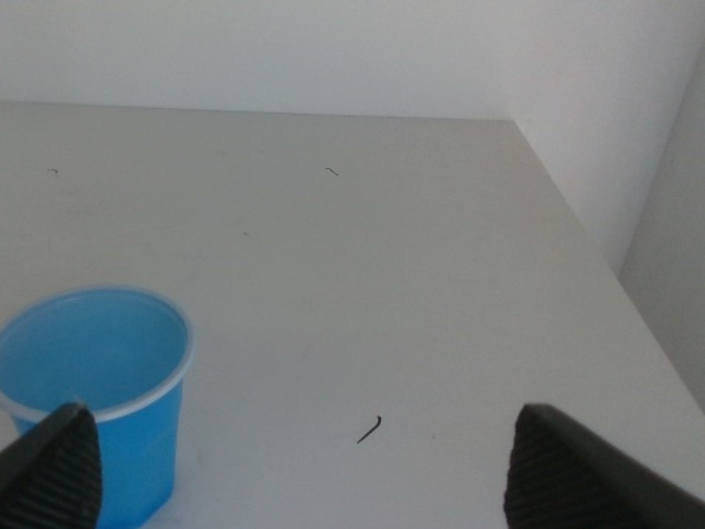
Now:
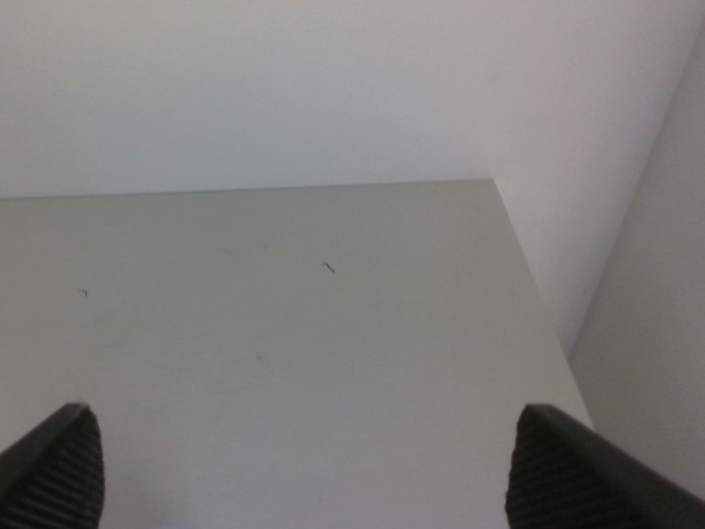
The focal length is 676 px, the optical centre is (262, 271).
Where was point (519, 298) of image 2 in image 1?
[547, 206]
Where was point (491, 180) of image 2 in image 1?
[512, 121]
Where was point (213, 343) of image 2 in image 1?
[194, 218]
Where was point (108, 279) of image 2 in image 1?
[85, 165]
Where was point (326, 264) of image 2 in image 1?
[329, 169]
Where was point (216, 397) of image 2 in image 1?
[191, 259]
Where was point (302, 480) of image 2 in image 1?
[285, 332]
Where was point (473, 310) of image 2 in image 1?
[494, 211]
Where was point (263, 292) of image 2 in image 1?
[256, 185]
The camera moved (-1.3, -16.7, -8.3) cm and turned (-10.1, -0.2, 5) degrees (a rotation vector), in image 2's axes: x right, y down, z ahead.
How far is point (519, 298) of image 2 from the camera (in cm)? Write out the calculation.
Same point in image 1: (547, 206)
Lens distortion: small
Without the rotation = (547, 206) rotated by (10.1, 0.2, -5) degrees = (548, 56)
Shift in y = 56 - 298 = -242 px
Pixels from centre = 56 - 271 = -215 px
Depth = (focal length * move down - pixels from centre * move ahead) / shift = (676 * (-16.7) - (-215) * (-8.3)) / (-242) = (-11289.2 - 1784.5) / (-242) = -13073.7 / (-242) = 54.0 cm
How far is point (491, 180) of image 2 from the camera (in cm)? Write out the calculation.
Same point in image 1: (512, 121)
Lens distortion: small
Without the rotation = (512, 121) rotated by (10.1, 0.2, -5) degrees = (510, -34)
Shift in y = -34 - 180 = -214 px
Pixels from centre = -34 - 271 = -305 px
Depth = (focal length * move down - pixels from centre * move ahead) / shift = (676 * (-16.7) - (-305) * (-8.3)) / (-214) = (-11289.2 - 2531.5) / (-214) = -13820.7 / (-214) = 64.6 cm
